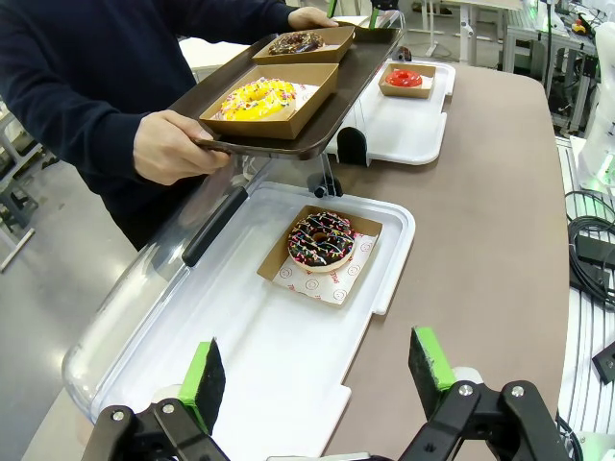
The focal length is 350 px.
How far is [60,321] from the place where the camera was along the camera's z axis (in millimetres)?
1651

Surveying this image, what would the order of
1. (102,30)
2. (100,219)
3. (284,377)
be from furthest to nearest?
(100,219) > (102,30) > (284,377)

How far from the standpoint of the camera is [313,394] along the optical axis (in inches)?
14.50

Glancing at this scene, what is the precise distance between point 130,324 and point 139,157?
0.198m

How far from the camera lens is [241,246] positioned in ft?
1.776

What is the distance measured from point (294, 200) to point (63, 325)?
6.033 ft

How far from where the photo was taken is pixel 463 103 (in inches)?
28.31

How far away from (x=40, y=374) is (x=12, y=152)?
7.008 ft

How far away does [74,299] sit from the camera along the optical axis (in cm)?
174.0

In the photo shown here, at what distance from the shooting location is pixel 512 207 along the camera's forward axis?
500 mm

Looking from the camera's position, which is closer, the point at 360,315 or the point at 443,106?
the point at 360,315

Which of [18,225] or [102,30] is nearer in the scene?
[102,30]

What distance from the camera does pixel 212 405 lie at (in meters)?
0.112

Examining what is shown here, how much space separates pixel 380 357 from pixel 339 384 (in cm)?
6.3

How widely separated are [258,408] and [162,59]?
636mm

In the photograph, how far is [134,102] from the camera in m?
0.566

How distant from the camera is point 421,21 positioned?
11.268ft

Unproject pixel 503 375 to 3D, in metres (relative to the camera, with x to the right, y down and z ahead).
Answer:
(0.233, 0.166, 0.344)

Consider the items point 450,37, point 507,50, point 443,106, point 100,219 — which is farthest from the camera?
point 450,37

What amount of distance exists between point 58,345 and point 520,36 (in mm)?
3285

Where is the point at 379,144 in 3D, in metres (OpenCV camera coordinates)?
(0.140, -0.175, 0.645)

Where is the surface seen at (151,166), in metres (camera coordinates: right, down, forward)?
(-0.180, -0.080, 0.371)

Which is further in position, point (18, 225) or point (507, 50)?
point (18, 225)
